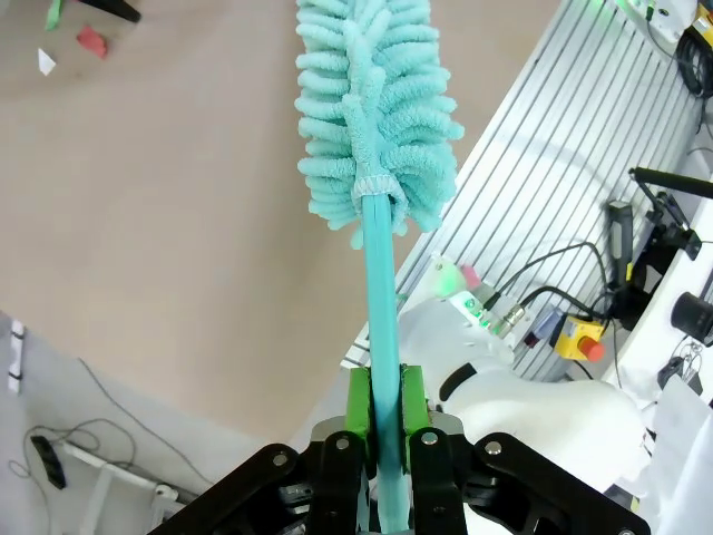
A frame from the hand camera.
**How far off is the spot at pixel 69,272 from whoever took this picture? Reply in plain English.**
The scene depth at the spot at pixel 69,272 is 39.0 cm.

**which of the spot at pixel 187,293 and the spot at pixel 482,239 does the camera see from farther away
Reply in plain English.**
Between the spot at pixel 187,293 and the spot at pixel 482,239, the one lying at greater depth is the spot at pixel 482,239.

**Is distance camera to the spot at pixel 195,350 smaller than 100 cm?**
Yes.

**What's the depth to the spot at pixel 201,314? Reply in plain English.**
In this image, the depth of the spot at pixel 201,314 is roughly 44.0 cm.

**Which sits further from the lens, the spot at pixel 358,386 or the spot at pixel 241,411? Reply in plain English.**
Of the two, the spot at pixel 241,411 and the spot at pixel 358,386, the farther is the spot at pixel 241,411.

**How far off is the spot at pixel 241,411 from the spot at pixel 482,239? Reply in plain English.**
The spot at pixel 482,239 and the spot at pixel 241,411 sit about 44.4 cm from each other.

